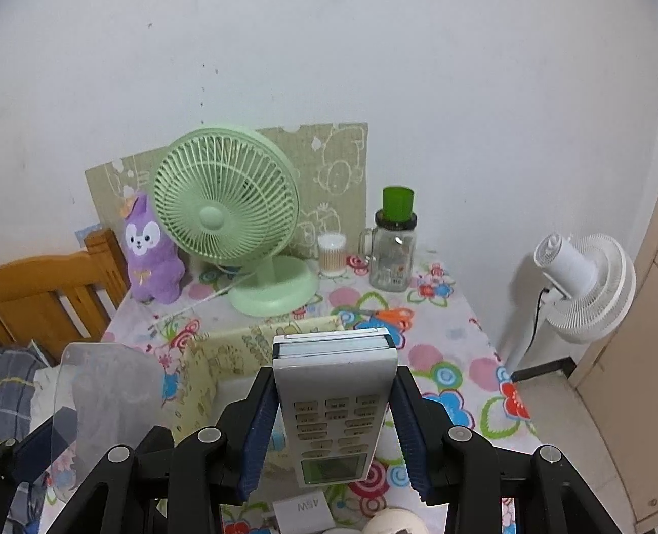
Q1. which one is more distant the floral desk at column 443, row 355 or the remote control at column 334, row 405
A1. the floral desk

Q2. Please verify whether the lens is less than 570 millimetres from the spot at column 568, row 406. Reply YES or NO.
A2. NO

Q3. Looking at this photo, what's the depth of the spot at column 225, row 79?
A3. approximately 459 millimetres

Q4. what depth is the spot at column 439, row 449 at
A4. approximately 67 millimetres

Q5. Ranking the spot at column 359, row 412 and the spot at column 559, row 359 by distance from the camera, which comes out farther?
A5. the spot at column 559, row 359

